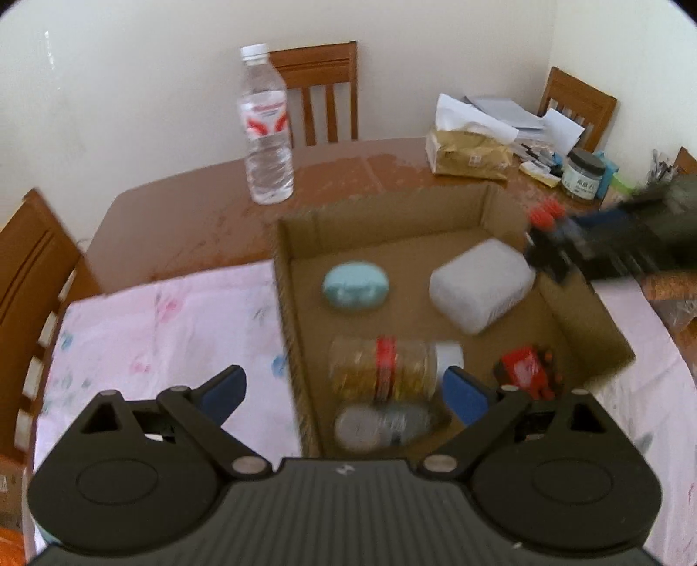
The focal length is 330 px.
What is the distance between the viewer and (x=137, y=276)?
1.154 feet

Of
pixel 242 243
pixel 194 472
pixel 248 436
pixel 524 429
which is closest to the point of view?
pixel 194 472

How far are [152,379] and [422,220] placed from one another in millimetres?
322

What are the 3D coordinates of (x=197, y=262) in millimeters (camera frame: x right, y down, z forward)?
(-177, -37, 363)

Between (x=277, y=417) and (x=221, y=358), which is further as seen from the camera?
(x=221, y=358)

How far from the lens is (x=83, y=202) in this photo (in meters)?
1.034

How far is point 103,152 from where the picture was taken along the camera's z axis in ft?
3.032

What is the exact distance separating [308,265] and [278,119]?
18.7cm

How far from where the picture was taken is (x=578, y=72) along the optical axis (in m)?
0.836

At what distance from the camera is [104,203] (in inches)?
42.54

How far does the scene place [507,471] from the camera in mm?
52

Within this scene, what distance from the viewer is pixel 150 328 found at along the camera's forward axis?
29.5cm

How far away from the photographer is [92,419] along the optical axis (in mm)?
65

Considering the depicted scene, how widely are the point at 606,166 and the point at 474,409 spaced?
22.33 inches

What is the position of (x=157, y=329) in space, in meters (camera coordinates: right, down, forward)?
(-0.194, 0.038, 0.294)

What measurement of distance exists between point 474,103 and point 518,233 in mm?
1066

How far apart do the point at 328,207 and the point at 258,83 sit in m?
0.183

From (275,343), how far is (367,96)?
1.114 metres

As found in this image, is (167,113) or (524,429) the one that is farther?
(167,113)

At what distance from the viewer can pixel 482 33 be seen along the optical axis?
89.6cm

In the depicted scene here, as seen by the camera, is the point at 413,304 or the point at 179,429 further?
the point at 413,304

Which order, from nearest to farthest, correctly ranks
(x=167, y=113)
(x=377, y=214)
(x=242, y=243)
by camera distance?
1. (x=377, y=214)
2. (x=242, y=243)
3. (x=167, y=113)

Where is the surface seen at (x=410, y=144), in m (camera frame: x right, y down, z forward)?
(0.123, -0.279, 0.554)
